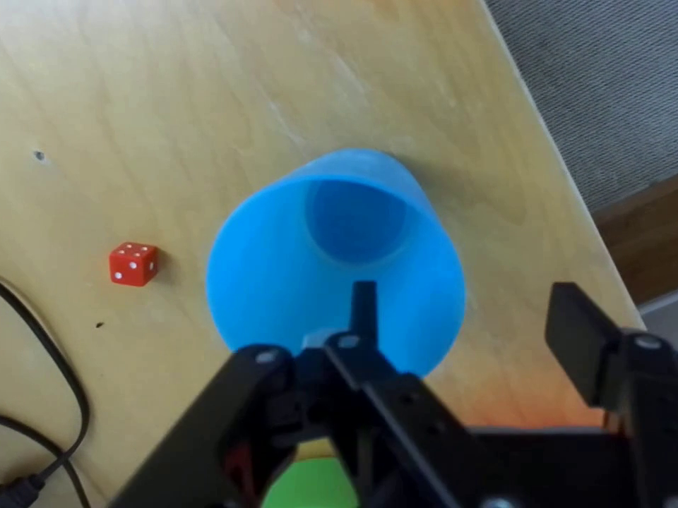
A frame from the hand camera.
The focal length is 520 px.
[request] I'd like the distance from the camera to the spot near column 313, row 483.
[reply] The spot near column 313, row 483 has a depth from the camera of 26.3 cm.
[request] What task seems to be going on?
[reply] Possibly picking up or moving a cup.
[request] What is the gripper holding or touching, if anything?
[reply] One of its black fingers reaches over the cup and may be touching it, but it isn't clear that it is gripping anything.
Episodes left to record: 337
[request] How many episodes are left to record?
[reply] There are 337 episodes left to record.
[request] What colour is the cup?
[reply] The cup is blue.
